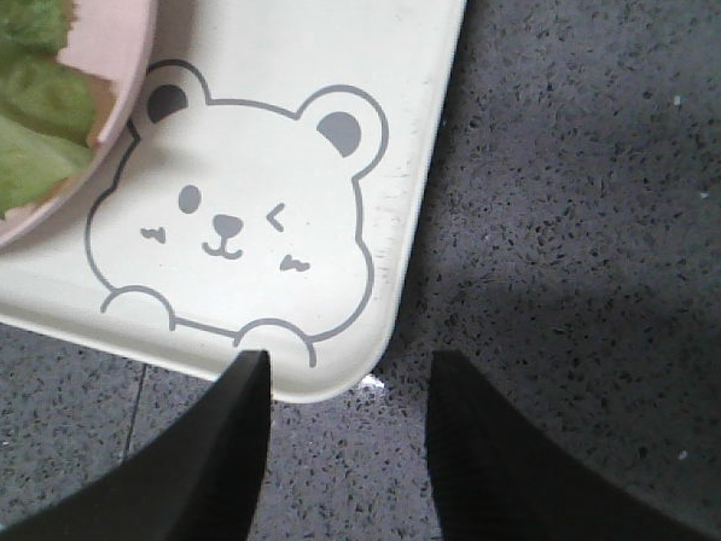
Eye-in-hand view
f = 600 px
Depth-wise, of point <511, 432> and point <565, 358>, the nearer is point <511, 432>.
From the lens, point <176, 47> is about twenty-two centimetres away.
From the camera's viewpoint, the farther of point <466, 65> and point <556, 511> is point <466, 65>.
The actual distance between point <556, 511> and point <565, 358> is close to thirteen centimetres.
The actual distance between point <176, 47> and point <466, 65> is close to eleven centimetres.
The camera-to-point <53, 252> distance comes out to twenty-three centimetres.
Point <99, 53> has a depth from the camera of twenty-two centimetres.
